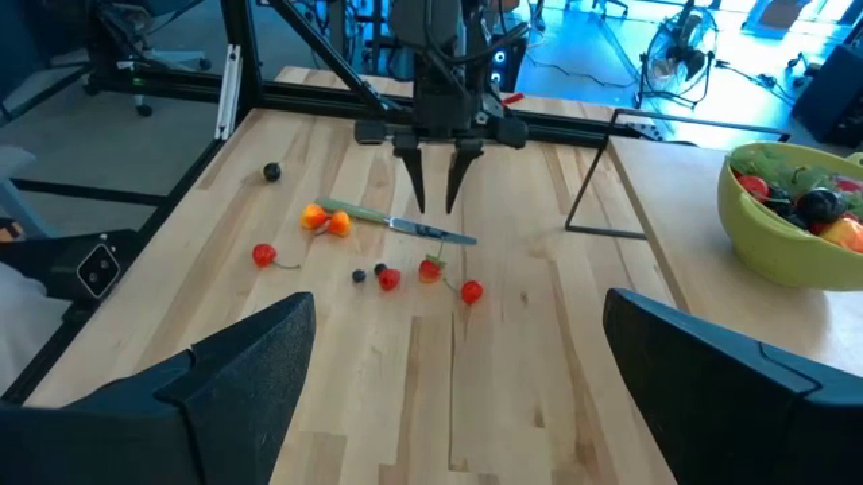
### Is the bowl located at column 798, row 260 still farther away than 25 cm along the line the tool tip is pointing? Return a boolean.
False

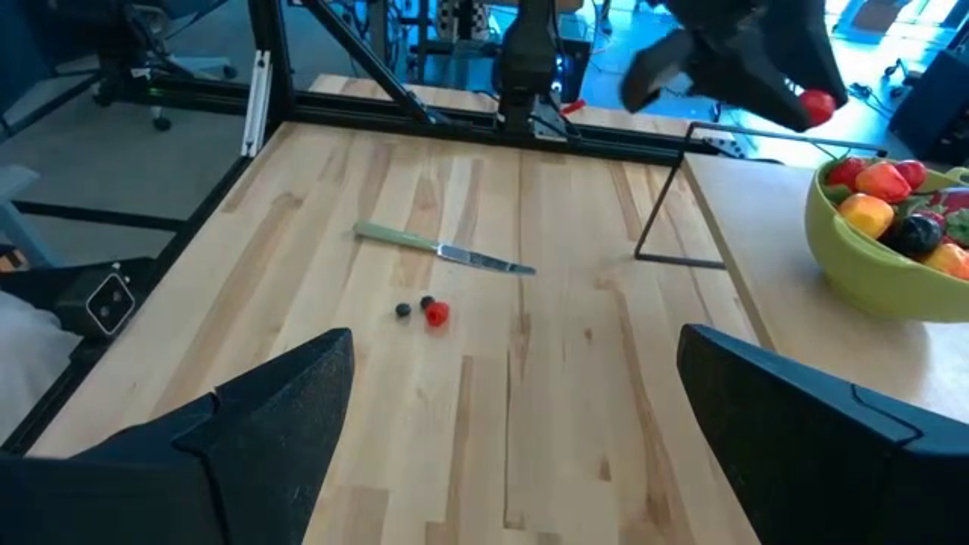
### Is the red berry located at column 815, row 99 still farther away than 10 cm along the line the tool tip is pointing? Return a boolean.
True

